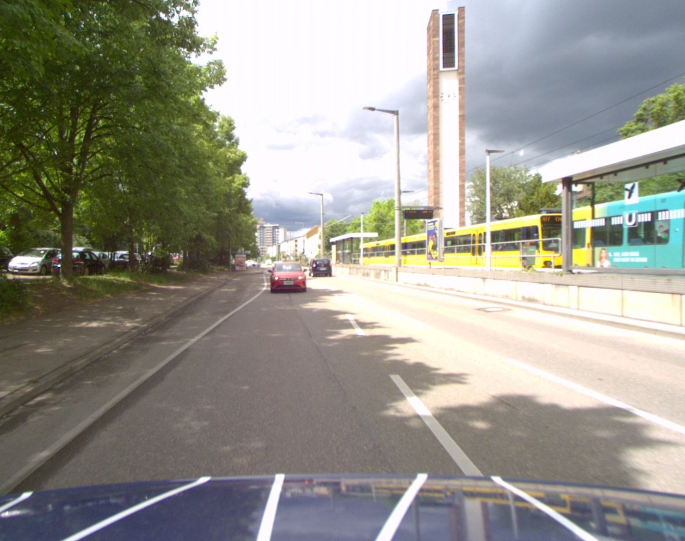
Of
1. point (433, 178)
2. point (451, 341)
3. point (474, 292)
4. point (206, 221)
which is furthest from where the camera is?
point (433, 178)

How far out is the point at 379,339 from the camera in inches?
345

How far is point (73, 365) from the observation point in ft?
20.0

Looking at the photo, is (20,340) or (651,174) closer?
(20,340)

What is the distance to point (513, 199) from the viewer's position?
1546 inches

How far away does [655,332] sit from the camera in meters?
8.53

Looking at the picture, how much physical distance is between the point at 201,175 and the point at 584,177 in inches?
463

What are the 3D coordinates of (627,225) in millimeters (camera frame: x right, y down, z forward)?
(5717, -932, 9689)

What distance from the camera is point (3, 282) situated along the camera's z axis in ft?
31.0

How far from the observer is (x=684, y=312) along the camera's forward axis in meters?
8.33

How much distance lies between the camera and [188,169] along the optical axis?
1558cm

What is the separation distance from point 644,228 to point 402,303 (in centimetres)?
720

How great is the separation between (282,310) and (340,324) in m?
3.54

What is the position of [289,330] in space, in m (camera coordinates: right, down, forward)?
(-1.35, 1.41, 9.83)

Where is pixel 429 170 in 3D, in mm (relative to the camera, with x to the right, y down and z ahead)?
(12028, -14701, 64188)

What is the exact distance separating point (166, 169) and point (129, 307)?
4.73 m

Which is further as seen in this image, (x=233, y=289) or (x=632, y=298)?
(x=233, y=289)

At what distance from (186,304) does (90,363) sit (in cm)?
855

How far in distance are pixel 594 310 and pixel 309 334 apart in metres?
6.33

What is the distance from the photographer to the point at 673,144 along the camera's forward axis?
8.38m

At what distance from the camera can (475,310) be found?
12822 millimetres

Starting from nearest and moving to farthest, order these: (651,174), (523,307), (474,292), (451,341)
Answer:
(451,341)
(651,174)
(523,307)
(474,292)
